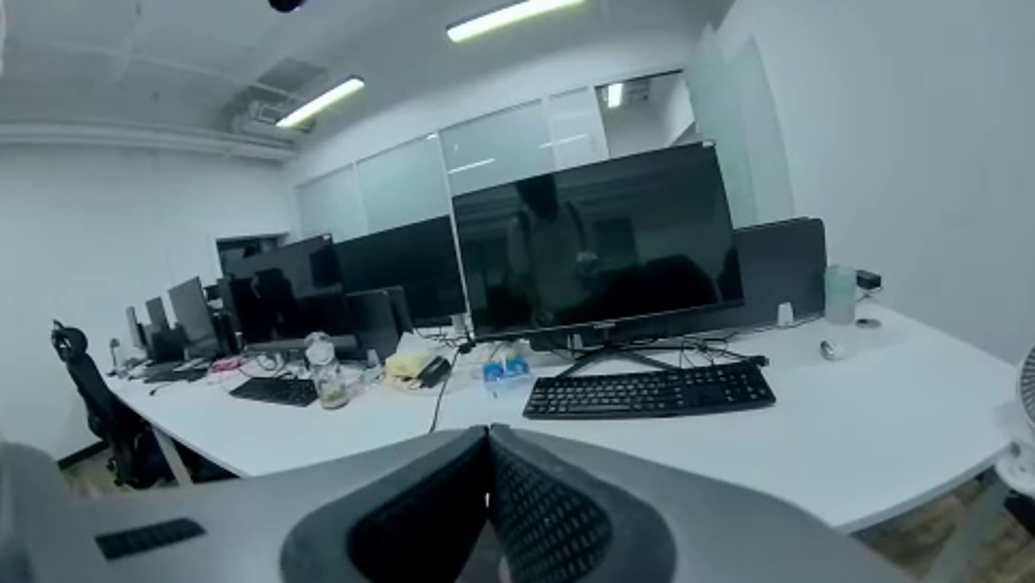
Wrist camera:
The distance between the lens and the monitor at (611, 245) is 0.663 m.
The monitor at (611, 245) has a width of 0.363 m.
